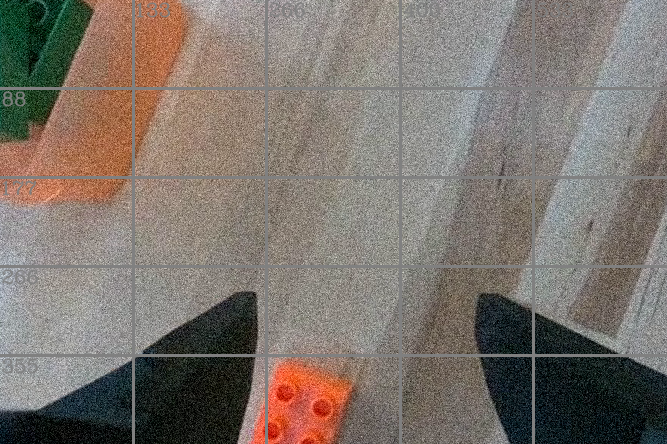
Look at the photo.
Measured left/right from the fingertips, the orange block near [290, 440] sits 2.7 centimetres left.
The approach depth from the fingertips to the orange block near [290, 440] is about 6.4 centimetres.
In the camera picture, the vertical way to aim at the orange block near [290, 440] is down.
